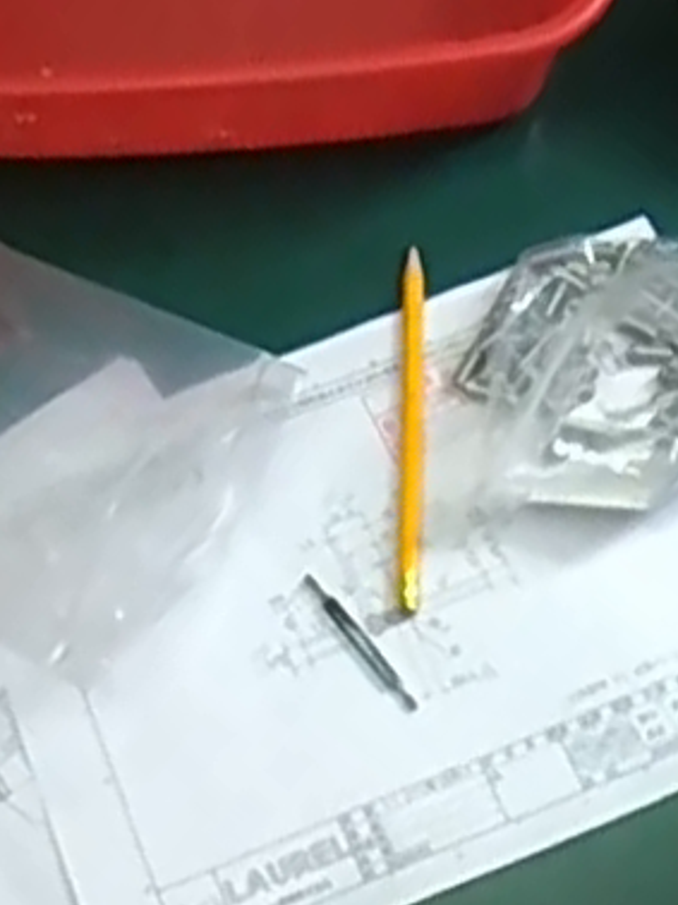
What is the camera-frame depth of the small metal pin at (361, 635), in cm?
53.3
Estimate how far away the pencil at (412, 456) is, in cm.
56.5
